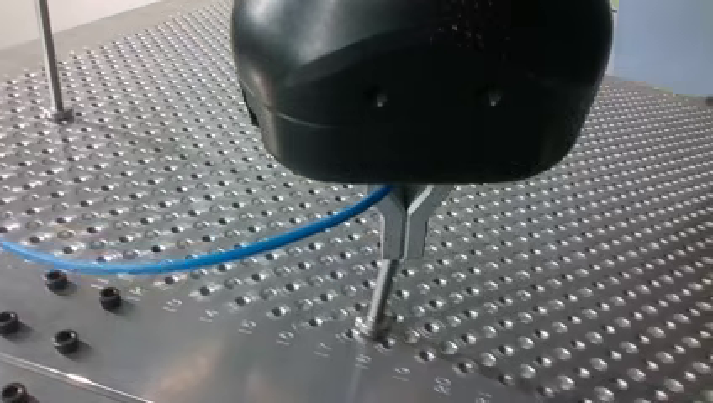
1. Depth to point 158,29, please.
23.8 in.
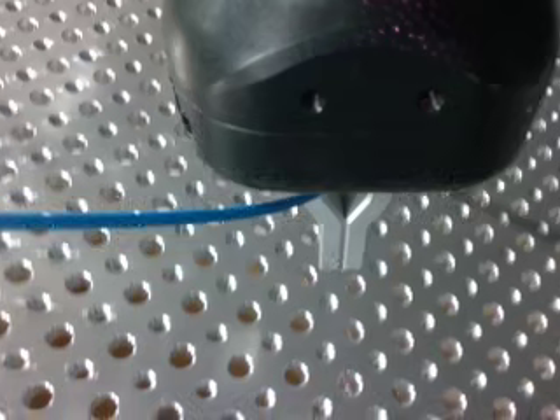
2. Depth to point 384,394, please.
7.2 in.
